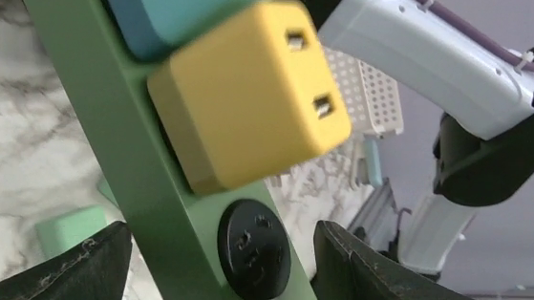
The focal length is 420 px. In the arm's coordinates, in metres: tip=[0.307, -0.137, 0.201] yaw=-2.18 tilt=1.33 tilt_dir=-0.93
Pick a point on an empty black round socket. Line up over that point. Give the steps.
Empty black round socket: pixel (253, 238)
Where the gripper would land: (224, 231)
Gap right in the picture ≈ -0.004 m
Gap up in the picture ≈ -0.005 m
Picture right, in the arm's axes = (cos(yaw), sin(yaw)) = (cos(-2.18), sin(-2.18)) = (-0.572, -0.820)
Picture up, in the arm's axes = (-sin(yaw), cos(yaw)) = (0.820, -0.572)
Move = gap right · picture right + gap up · picture up = -0.004 · (-0.572, -0.820) + (-0.005) · (0.820, -0.572) = (-0.002, 0.006) m
Goal = tip + move = (0.307, -0.137) + (-0.002, 0.006) = (0.305, -0.131) m
Length of the move = √((-0.002)² + 0.006²) = 0.006 m
Lined up already (within 0.02 m)? 0.006 < 0.02, so yes
